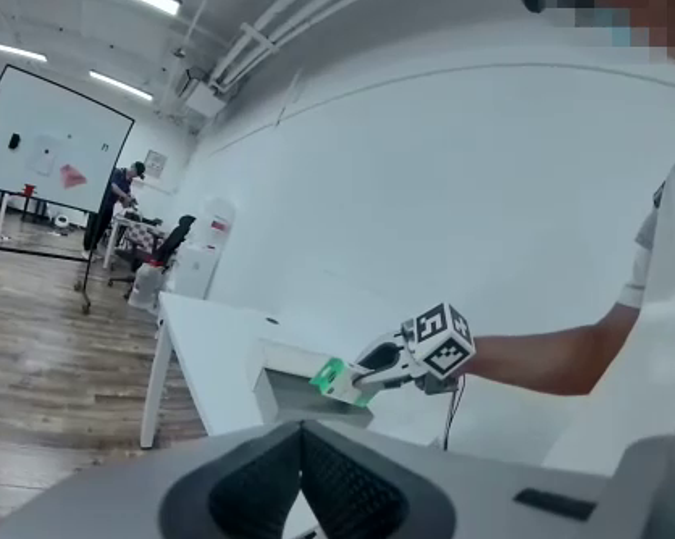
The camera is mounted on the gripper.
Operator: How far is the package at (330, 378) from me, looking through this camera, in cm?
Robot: Looking through the camera, the package at (330, 378) is about 37.2 cm away.
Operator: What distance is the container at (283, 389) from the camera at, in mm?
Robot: From the viewpoint of this photo, the container at (283, 389) is 436 mm away.
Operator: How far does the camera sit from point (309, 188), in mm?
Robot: The distance between the lens and point (309, 188) is 1360 mm.
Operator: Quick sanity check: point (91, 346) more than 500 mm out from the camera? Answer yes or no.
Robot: Yes
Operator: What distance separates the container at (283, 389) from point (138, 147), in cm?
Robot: Measured in 3D, the distance from the container at (283, 389) to point (138, 147) is 600.2 cm.
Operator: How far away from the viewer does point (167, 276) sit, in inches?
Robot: The camera is separated from point (167, 276) by 86.9 in.
